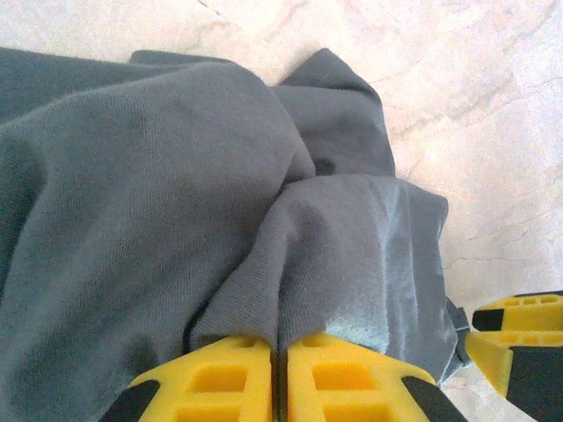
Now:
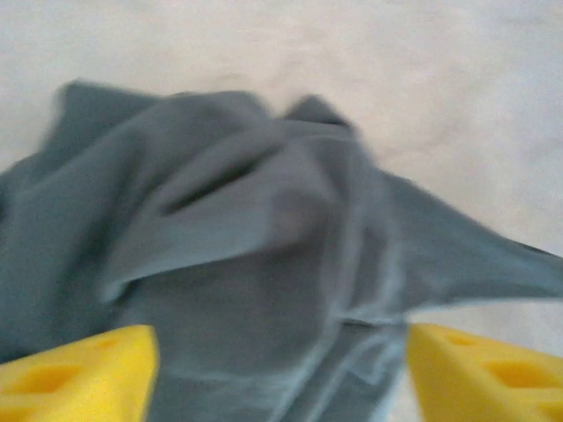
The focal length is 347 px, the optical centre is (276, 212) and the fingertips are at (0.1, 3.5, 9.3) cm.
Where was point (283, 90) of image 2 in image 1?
[282, 43]
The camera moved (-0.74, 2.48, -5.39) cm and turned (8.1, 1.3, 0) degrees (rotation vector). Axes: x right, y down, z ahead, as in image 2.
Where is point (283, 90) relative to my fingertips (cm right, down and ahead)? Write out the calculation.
Match in image 1: (282, 43)
Lens distortion: small, but there's too little parallax to triangulate reliably
Depth ≈ 27.6 cm
Right of the camera = (x - centre x) × depth / focal length = (283 - 276) × 27.6 / 347 = 0.6 cm
Down from the camera = (y - centre y) × depth / focal length = (90 - 212) × 27.6 / 347 = -9.7 cm
From the fingertips = (right, down, depth) - fingertips = (0.6, -9.7, 27.6) - (0.1, 3.5, 9.3) = (0.5, -13.2, 18.3) cm
Between the fingers? no
